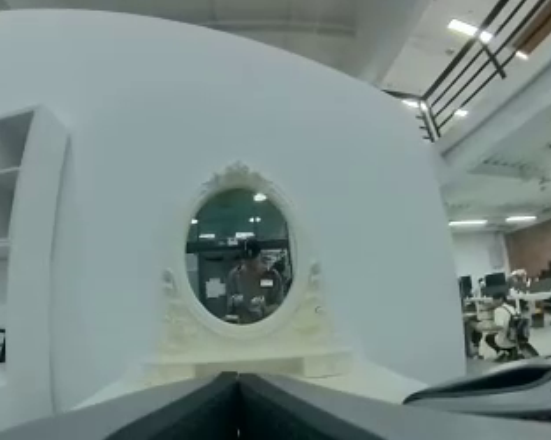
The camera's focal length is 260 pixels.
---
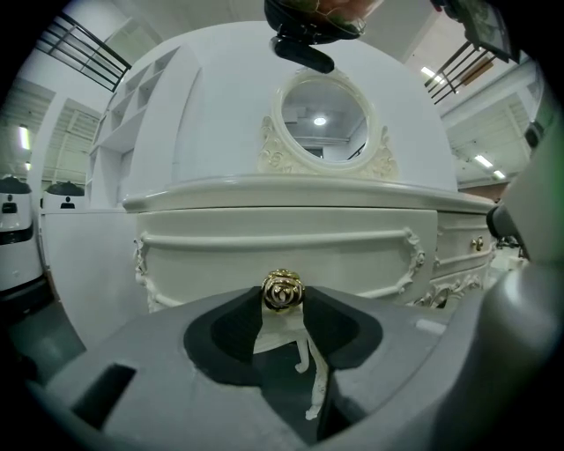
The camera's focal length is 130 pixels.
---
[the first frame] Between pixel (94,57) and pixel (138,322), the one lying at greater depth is pixel (94,57).
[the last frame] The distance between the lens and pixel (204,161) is 0.6 m.
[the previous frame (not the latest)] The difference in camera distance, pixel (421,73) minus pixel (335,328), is 4.0 m.
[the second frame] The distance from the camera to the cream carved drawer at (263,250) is 0.1 m.
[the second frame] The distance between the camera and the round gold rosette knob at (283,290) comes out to 0.1 m.
